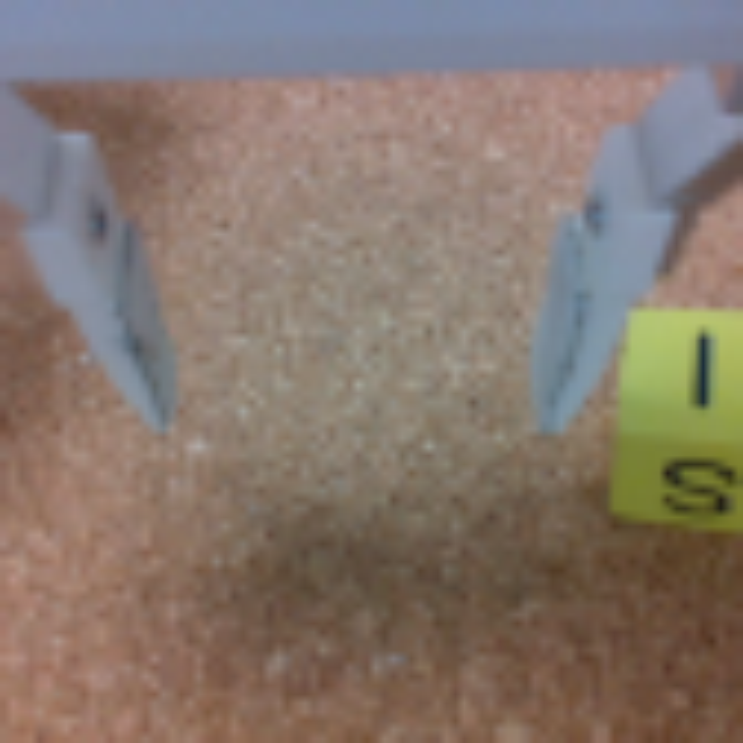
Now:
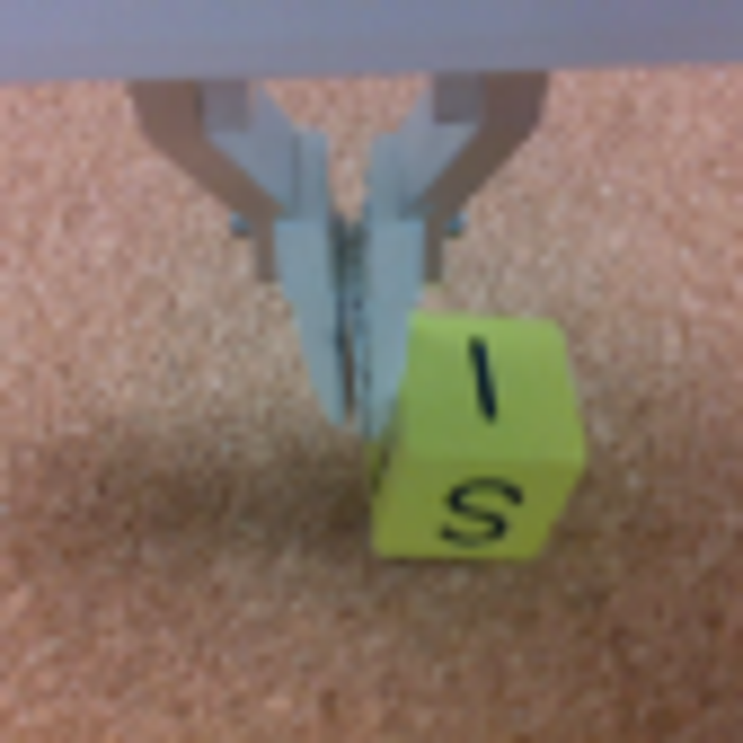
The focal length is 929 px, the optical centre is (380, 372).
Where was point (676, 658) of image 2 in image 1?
out of view
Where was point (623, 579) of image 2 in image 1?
out of view
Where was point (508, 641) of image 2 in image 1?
out of view
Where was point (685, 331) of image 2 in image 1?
out of view
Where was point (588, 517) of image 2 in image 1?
out of view
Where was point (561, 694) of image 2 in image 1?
out of view
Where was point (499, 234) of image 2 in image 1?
out of view
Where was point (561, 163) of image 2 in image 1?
out of view
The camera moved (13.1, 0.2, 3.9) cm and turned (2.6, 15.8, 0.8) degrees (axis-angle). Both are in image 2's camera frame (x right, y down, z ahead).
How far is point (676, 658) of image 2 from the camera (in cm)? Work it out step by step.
In image 1: out of view, so can't triangulate
Depth ≈ 18.3 cm
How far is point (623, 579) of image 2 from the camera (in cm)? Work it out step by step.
In image 1: out of view, so can't triangulate
Depth ≈ 19.3 cm
